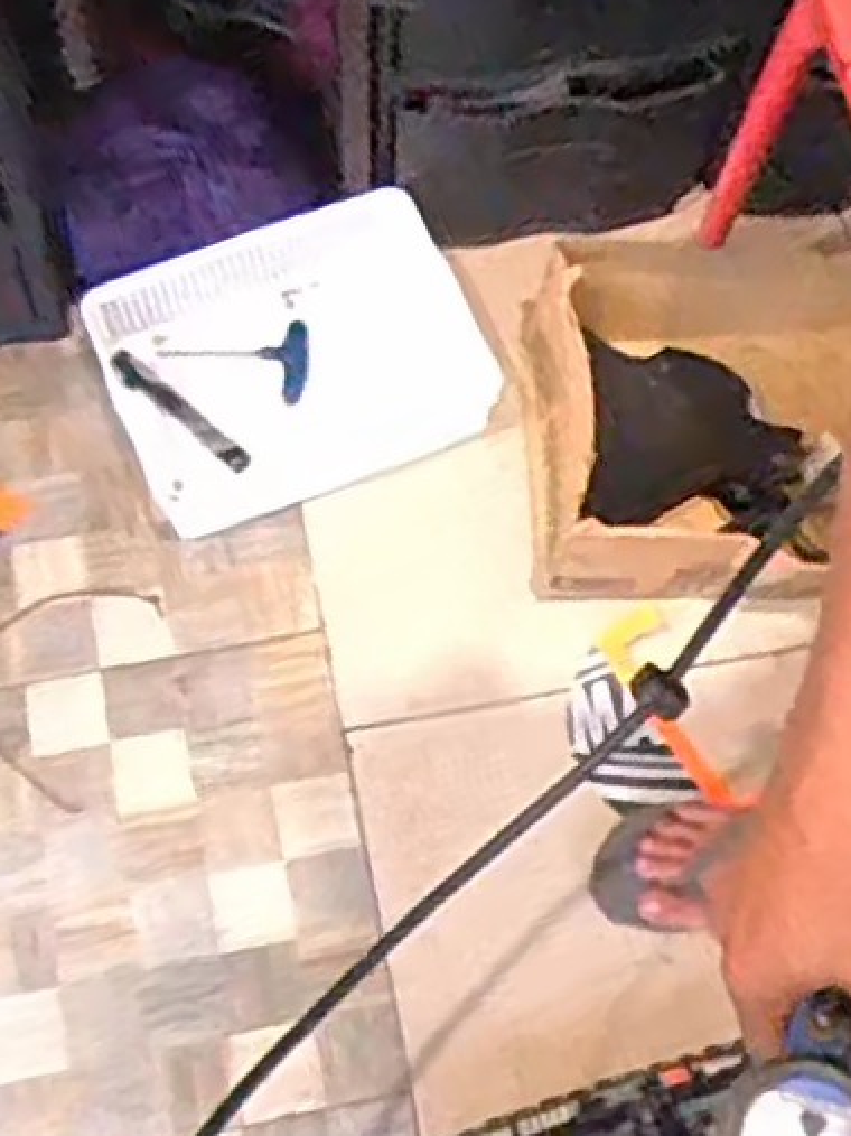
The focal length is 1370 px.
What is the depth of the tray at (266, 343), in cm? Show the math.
Opposite edges: (121, 424), (466, 298)
True size ≈ 34.8 cm
Apparent size = sqrt((466 - 121)^2 + (424 - 298)^2) = 367 px
Distance from the camera = focal length * true size / apparent size = 1370 * 34.8 / 367 = 129.9 cm
